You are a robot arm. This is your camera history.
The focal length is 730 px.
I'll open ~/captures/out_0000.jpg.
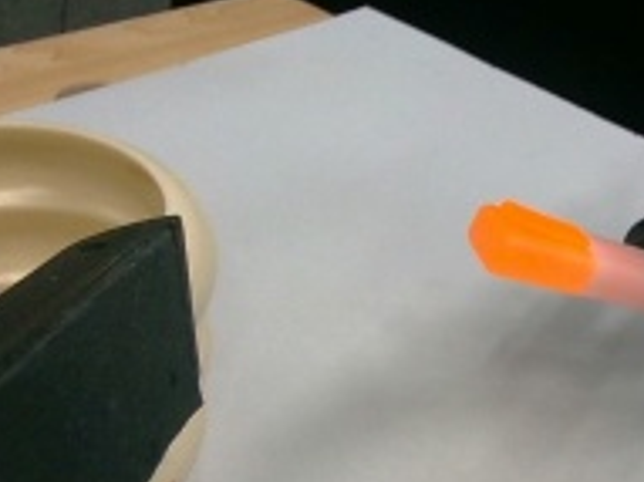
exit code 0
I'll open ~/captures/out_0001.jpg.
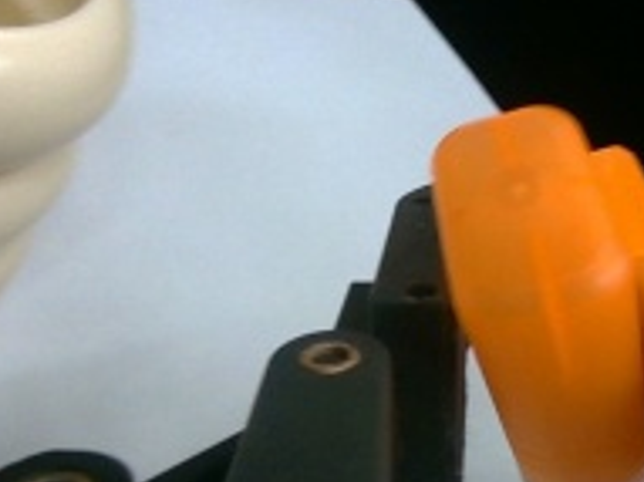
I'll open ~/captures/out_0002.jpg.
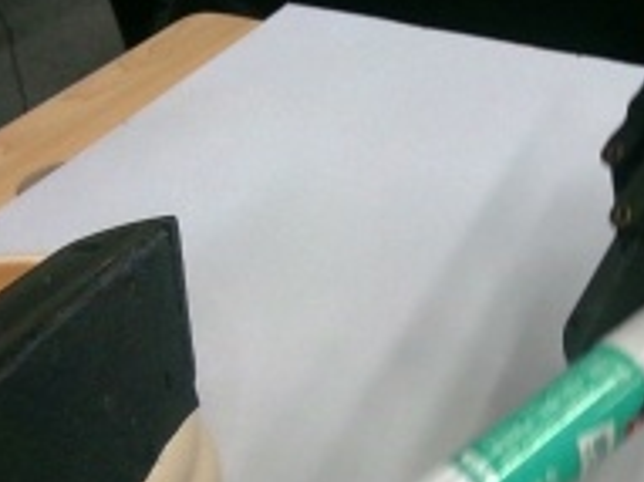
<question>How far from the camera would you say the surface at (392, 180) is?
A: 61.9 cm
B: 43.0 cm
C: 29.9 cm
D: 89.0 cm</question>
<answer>B</answer>
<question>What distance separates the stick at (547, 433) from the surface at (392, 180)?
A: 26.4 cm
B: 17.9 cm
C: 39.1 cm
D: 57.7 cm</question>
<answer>A</answer>
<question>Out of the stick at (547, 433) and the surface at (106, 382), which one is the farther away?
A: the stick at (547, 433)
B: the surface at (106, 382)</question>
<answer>A</answer>
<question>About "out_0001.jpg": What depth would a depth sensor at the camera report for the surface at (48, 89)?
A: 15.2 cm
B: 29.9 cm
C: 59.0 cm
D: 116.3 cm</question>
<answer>A</answer>
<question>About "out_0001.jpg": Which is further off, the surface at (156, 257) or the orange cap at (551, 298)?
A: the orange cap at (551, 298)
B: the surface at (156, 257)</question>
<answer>B</answer>
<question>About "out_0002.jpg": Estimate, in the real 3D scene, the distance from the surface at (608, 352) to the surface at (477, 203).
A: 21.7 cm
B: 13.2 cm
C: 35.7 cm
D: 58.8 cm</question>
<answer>A</answer>
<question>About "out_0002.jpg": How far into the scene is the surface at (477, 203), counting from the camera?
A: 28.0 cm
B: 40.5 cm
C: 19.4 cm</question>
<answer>B</answer>
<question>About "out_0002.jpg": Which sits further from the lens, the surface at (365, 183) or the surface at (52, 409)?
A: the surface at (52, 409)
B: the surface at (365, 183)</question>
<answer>B</answer>
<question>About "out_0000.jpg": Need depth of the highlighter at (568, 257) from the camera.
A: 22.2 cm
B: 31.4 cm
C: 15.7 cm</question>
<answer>A</answer>
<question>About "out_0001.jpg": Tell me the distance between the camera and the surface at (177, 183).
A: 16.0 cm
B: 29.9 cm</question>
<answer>B</answer>
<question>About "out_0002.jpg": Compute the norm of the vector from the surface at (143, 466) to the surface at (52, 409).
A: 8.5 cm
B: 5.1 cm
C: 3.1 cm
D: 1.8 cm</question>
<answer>D</answer>
